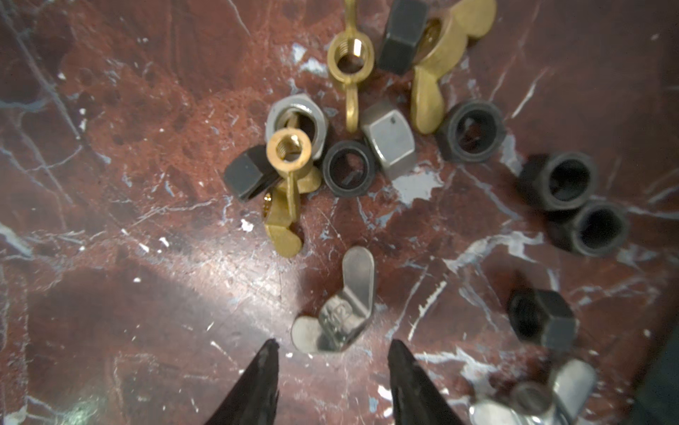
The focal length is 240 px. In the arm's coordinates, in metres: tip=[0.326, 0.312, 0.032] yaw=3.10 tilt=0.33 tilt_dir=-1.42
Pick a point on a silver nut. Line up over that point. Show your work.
Silver nut: at (385, 127)
Spot straight below the gripper: (335, 343)
Error right in the picture ≈ 0.017 m
Error up in the picture ≈ 0.079 m
Picture right, in the arm's axes = (cos(yaw), sin(yaw)) = (cos(3.10), sin(3.10)) = (-0.999, 0.042)
Picture up, in the arm's axes = (-sin(yaw), cos(yaw)) = (-0.042, -0.999)
Move = error right · picture right + error up · picture up = 0.017 · (-0.999, 0.042) + 0.079 · (-0.042, -0.999) = (-0.020, -0.078) m
New position = tip + move = (0.326, 0.312) + (-0.020, -0.078) = (0.306, 0.234) m
Distance to move = √((-0.020)² + (-0.078)²) = 0.081 m
Lined up already (within 0.02 m)? 0.081 ≥ 0.02, so no
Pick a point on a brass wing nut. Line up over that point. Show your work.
Brass wing nut: at (350, 43)
Spot straight below the gripper: (335, 343)
Error right in the picture ≈ 0.004 m
Error up in the picture ≈ 0.109 m
Picture right, in the arm's axes = (cos(yaw), sin(yaw)) = (cos(3.10), sin(3.10)) = (-0.999, 0.042)
Picture up, in the arm's axes = (-sin(yaw), cos(yaw)) = (-0.042, -0.999)
Move = error right · picture right + error up · picture up = 0.004 · (-0.999, 0.042) + 0.109 · (-0.042, -0.999) = (-0.009, -0.109) m
New position = tip + move = (0.326, 0.312) + (-0.009, -0.109) = (0.317, 0.203) m
Distance to move = √((-0.009)² + (-0.109)²) = 0.109 m
Lined up already (within 0.02 m)? 0.109 ≥ 0.02, so no
